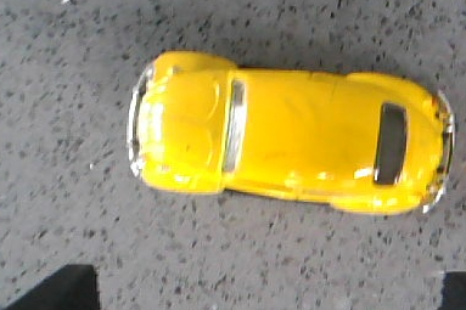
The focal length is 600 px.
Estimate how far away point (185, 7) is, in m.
0.224
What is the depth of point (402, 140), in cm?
19.0
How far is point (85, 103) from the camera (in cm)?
22.7
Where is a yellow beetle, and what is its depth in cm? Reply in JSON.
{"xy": [295, 137], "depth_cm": 18.3}
